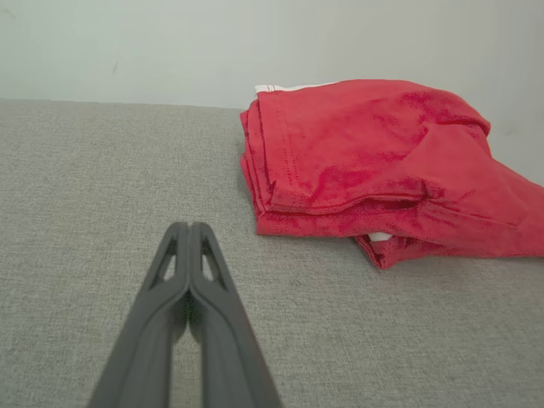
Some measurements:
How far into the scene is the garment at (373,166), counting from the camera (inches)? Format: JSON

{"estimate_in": 9.2}

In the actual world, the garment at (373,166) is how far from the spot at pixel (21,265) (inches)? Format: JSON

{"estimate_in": 8.3}

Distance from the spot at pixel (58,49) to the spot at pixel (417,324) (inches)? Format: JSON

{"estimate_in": 23.1}

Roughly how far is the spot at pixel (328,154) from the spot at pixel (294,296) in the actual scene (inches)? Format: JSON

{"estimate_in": 3.5}

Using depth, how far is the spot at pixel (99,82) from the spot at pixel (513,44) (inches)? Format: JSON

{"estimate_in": 27.0}

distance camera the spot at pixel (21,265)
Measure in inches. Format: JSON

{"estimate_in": 7.3}

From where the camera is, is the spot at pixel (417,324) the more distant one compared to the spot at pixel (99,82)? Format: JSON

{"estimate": false}

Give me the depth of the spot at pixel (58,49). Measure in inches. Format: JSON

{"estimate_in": 20.1}

